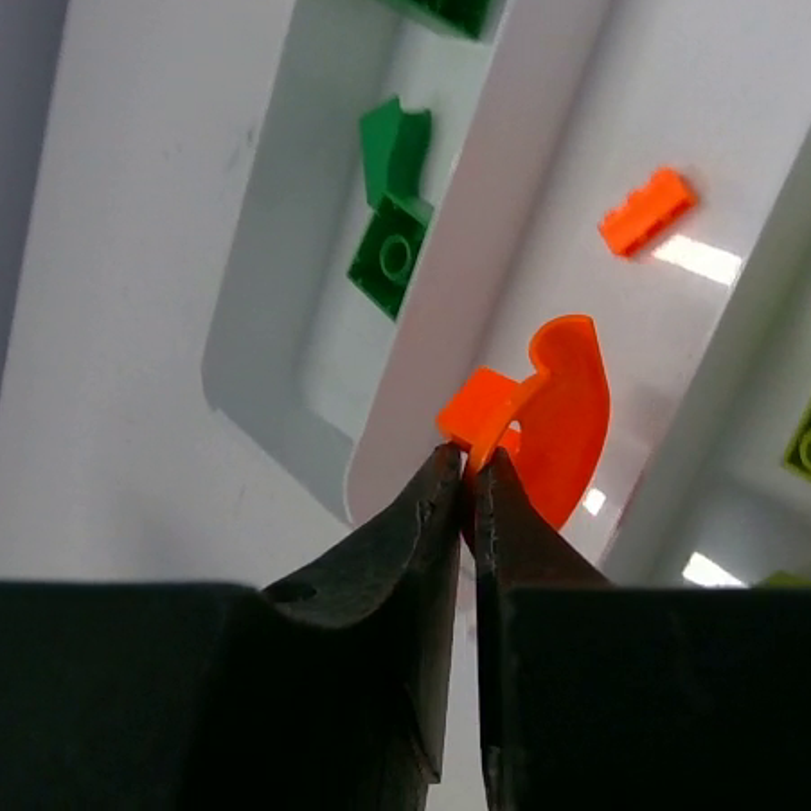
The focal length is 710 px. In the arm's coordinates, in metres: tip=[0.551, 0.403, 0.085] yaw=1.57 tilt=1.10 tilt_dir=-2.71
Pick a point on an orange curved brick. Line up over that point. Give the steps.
Orange curved brick: at (552, 419)
Where the gripper would land: (607, 455)
Error right in the image ≈ 0.017 m, ignoring height (the point only appears left of the landing spot because of the viewpoint)
Error up in the image ≈ 0.009 m
Image right, in the arm's axes = (cos(yaw), sin(yaw)) = (cos(1.57), sin(1.57)) = (0.001, 1.000)
Image up, in the arm's axes = (-sin(yaw), cos(yaw)) = (-1.000, 0.001)
Move = error right × image right + error up × image up = 0.017 × (0.001, 1.000) + 0.009 × (-1.000, 0.001) = (-0.009, 0.017) m
Goal = tip + move = (0.551, 0.403) + (-0.009, 0.017) = (0.542, 0.420) m
Distance to move = √((-0.009)² + 0.017²) = 0.019 m
Lined up already (within 0.02 m)? 0.019 < 0.02, so yes
